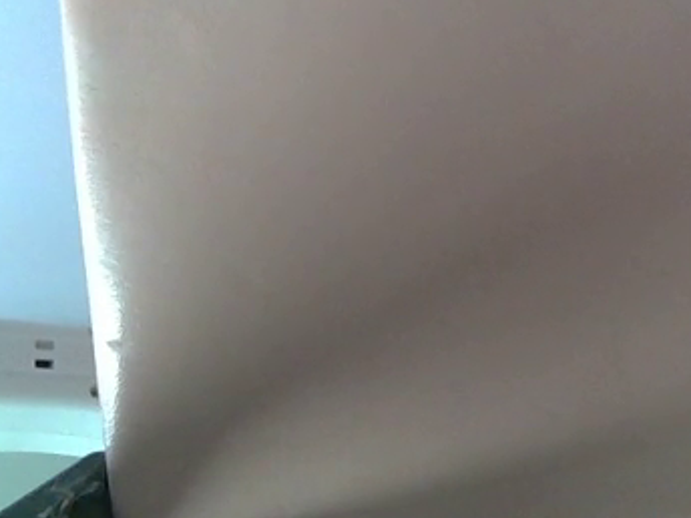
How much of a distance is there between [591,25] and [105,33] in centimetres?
3.9

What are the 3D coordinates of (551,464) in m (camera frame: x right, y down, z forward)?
(0.020, 0.020, 0.077)

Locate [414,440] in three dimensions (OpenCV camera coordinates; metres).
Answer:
(0.007, 0.018, 0.078)

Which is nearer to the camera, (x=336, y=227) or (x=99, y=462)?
(x=336, y=227)

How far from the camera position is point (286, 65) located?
0.064 metres

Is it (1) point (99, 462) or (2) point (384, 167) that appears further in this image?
(1) point (99, 462)

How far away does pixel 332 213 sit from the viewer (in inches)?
2.71

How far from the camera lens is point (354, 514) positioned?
0.082m

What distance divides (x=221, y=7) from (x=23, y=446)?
0.369 metres

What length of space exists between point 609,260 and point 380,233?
2.1 centimetres

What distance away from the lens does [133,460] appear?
0.081 meters

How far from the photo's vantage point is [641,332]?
71mm

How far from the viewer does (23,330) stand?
389 mm

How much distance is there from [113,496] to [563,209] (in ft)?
0.175

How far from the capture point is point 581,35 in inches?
2.40

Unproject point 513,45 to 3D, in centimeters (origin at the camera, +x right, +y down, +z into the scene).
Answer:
(1.4, -1.7, 6.2)

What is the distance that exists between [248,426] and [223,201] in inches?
0.91

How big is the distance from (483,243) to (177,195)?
2.7 cm

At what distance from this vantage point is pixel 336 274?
0.071m

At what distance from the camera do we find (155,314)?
7.4cm
